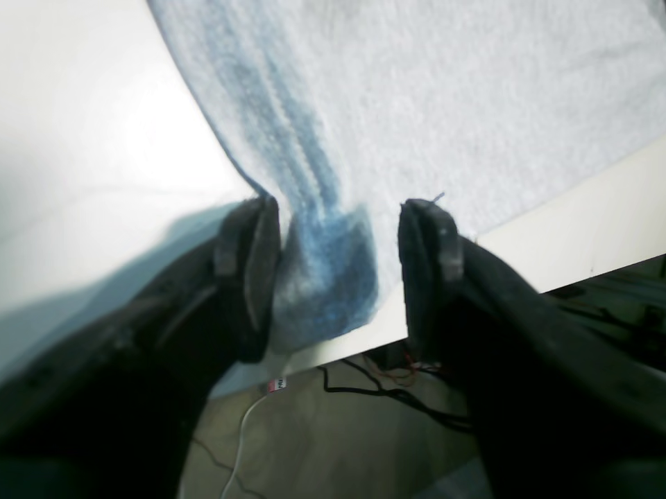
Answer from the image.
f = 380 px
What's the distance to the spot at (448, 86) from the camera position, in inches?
6 in.
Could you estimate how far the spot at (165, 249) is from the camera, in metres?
0.11 m.
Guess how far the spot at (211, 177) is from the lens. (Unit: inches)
4 in.
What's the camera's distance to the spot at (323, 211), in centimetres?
12 cm.
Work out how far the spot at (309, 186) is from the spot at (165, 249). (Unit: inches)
2 in.
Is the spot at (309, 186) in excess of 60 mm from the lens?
Yes.
